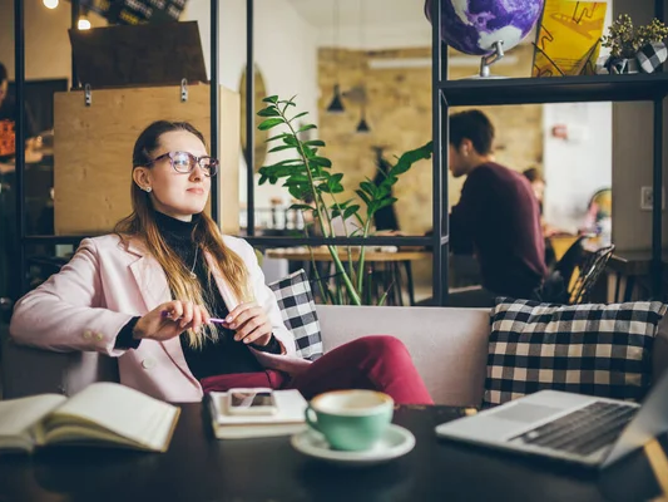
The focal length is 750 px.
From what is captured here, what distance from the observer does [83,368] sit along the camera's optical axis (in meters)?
1.73

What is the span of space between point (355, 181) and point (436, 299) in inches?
303

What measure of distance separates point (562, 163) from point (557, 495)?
9084mm

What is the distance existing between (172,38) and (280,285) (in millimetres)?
1080

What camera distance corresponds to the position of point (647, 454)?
1.00 m

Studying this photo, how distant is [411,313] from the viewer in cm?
203

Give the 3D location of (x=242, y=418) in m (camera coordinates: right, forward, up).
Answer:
(-0.14, 1.11, -0.25)

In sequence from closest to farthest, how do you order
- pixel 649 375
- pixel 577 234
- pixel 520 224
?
pixel 649 375 → pixel 520 224 → pixel 577 234

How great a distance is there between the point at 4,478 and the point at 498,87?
1710mm

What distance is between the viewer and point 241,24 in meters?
6.54

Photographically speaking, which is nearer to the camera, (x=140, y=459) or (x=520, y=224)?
(x=140, y=459)

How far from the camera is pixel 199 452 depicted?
41.0 inches

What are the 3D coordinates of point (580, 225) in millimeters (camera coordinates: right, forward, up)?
(3121, 9400, 325)

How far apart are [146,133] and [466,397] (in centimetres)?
111

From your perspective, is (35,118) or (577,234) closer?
(35,118)

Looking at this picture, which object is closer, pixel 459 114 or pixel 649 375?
pixel 649 375

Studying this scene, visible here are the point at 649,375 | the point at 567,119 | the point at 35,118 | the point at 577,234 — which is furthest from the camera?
the point at 567,119

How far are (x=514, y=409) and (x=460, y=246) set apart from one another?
230 cm

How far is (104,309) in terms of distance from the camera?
172 cm

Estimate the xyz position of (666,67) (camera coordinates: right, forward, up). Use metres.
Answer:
(1.45, 3.23, 0.80)

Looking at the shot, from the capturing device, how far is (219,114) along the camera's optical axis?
2570 millimetres

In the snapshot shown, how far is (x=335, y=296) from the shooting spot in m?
2.95

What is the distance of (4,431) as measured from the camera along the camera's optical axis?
1050 mm
